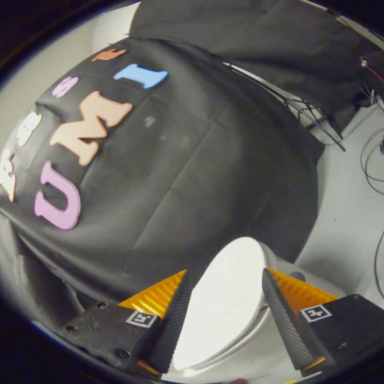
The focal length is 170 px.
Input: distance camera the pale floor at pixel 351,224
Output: 34.6 centimetres.
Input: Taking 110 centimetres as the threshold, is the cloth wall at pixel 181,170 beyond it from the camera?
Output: No.
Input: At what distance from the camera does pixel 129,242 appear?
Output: 67.1 centimetres.
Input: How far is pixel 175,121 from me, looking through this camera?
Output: 65.9 centimetres.
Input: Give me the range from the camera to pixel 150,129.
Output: 66.4 centimetres.
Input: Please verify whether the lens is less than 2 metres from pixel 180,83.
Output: Yes.
